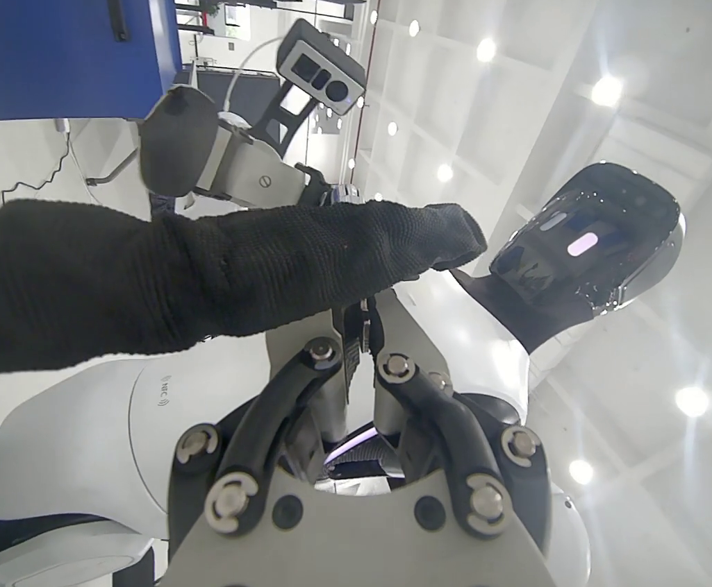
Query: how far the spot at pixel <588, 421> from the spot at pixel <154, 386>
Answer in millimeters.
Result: 4468 millimeters
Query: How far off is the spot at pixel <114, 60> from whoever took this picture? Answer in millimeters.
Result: 555 millimeters
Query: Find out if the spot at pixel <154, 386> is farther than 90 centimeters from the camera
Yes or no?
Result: no
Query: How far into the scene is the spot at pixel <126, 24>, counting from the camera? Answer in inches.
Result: 21 inches
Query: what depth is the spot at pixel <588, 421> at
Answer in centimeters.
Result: 359 centimeters
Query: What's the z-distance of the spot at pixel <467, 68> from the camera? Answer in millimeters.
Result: 4651 millimeters
